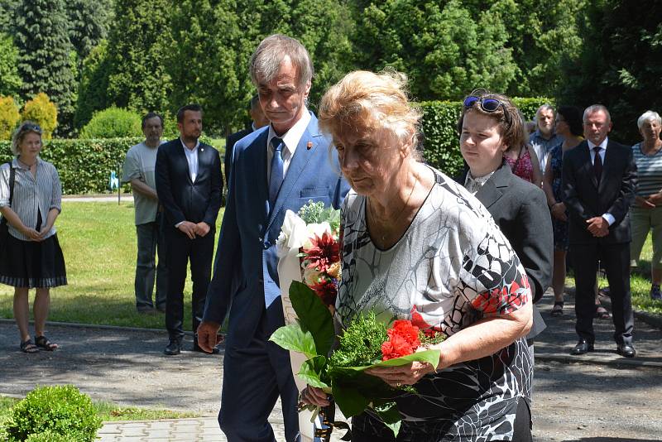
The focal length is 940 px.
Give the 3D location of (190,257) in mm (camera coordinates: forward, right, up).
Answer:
(9758, -1459, -383)

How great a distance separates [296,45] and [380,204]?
5.80 ft

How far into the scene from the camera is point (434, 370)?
2.64 m

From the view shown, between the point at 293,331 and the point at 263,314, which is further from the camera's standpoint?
the point at 263,314

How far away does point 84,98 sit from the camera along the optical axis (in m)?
69.7

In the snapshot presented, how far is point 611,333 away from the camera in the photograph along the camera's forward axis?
10.2 m

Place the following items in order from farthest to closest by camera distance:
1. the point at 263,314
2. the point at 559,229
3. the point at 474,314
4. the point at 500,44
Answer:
1. the point at 500,44
2. the point at 559,229
3. the point at 263,314
4. the point at 474,314

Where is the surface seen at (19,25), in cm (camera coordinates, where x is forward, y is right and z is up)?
(7050, -2341, 1470)

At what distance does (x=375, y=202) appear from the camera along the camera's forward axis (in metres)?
2.96

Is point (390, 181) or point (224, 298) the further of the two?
point (224, 298)

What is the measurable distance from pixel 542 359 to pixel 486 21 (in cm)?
3554

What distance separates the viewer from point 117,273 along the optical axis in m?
15.8

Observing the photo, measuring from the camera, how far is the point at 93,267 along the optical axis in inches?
643

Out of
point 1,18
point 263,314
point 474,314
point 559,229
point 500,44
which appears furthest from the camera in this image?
point 1,18

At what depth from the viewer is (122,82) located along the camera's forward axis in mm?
66312

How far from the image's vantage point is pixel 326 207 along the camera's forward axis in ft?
14.3

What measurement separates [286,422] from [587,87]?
12.8 meters

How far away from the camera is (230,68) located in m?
46.6

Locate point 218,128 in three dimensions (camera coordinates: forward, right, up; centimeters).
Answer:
(5266, -634, 518)

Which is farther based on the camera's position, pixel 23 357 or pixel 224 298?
pixel 23 357

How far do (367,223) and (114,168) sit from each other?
34.7 meters

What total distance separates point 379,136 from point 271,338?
69cm

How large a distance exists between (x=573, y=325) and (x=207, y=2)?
38.7 m
